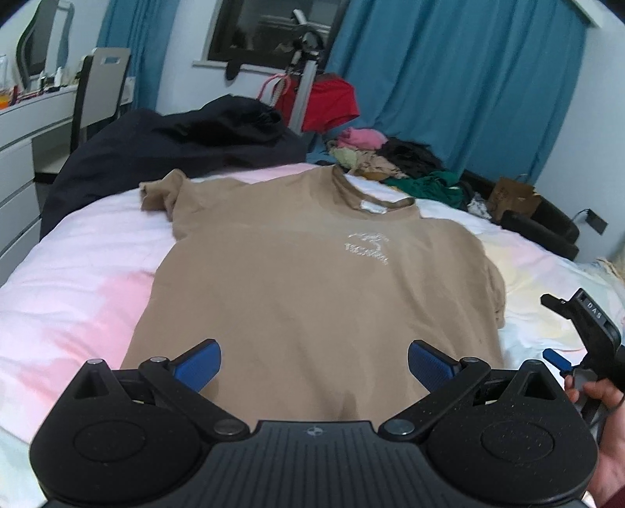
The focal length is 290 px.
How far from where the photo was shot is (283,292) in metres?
0.304

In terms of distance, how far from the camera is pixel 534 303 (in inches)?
20.32

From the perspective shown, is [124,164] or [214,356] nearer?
[214,356]

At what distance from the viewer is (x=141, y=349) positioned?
215 millimetres

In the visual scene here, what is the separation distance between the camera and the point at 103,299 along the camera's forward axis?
238 millimetres

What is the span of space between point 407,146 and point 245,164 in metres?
1.140

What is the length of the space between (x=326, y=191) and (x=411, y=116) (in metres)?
1.270

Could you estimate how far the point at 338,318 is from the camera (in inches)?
11.67

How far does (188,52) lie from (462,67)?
1.679 m

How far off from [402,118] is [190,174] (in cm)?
137.4

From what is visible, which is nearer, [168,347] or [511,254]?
[168,347]

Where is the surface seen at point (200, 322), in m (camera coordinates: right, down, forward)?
(-0.107, 0.048, 0.254)

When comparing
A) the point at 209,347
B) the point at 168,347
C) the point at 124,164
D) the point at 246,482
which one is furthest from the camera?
the point at 124,164

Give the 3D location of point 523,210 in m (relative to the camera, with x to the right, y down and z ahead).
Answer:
(1.305, -0.380, 1.431)

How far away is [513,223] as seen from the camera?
1165 mm

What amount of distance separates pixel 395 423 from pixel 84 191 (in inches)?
21.45

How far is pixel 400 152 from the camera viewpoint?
4.478 ft

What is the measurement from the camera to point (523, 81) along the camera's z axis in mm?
1165

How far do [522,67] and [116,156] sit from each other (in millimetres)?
2107

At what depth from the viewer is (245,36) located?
130.9cm

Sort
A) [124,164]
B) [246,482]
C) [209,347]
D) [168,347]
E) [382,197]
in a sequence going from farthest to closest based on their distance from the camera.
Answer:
[382,197], [124,164], [168,347], [209,347], [246,482]

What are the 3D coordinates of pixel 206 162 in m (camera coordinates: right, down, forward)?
(-0.204, -0.202, 0.487)
